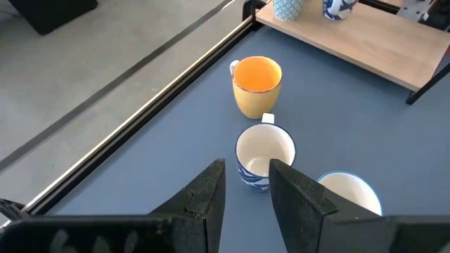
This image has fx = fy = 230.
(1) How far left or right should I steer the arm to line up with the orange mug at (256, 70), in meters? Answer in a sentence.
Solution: The left-right offset of the orange mug at (256, 70) with respect to the end effector is 0.043m right.
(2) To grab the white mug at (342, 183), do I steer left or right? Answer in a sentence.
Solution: To grasp the white mug at (342, 183), the jaws have to slide right.
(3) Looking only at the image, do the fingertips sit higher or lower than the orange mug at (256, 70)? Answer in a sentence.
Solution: In the image, the fingertips appear lower than the orange mug at (256, 70).
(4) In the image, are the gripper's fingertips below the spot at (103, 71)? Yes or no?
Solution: Yes.
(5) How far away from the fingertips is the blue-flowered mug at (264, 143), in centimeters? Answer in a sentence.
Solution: Measured at the fingertips, my distance to the blue-flowered mug at (264, 143) is 26.2cm.
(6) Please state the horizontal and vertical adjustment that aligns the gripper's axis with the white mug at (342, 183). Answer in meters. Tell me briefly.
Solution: Move the gripper 0.144m right and 0.117m down.
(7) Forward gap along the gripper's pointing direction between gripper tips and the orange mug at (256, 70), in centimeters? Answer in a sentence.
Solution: Moving straight along its axis, the tool tip reaches the level of the orange mug at (256, 70) after 33.2cm.
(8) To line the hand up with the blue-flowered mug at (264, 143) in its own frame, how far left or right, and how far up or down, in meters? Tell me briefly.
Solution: Move the gripper 0.050m right and 0.093m down.
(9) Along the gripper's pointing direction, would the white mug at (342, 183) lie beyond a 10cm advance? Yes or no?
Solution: yes
